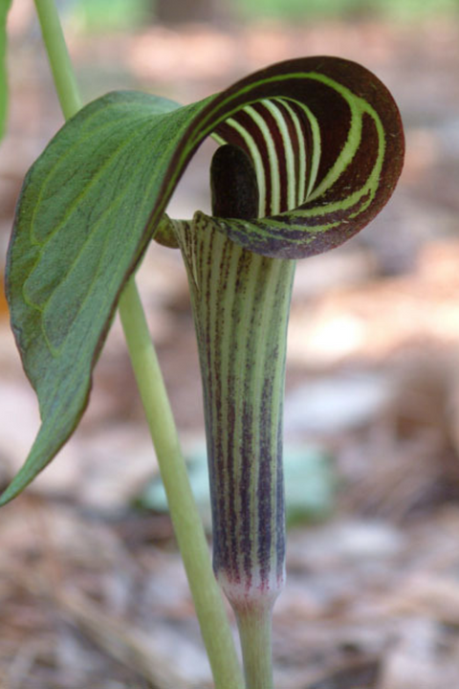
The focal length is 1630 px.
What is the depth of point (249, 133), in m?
0.30
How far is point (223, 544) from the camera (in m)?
0.30
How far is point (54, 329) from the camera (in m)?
0.27
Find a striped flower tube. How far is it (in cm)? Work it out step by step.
Pixel: (250, 277)
Opposite edges: (250, 684), (307, 62)
Size in the image = √((307 − 250)² + (684 − 62)²) = 625 px
Physical size ≈ 11.3 cm
Distance from the camera = focal length × physical size ÷ size in the image = 1630 × 11.3 ÷ 625 = 29.5 cm
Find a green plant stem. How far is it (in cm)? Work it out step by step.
Pixel: (256, 646)
Opposite edges: (253, 608), (259, 688)
Size in the image = √((259 − 253)² + (688 − 608)²) = 80 px
Physical size ≈ 1.5 cm
Distance from the camera = focal length × physical size ÷ size in the image = 1630 × 1.5 ÷ 80 = 30.6 cm
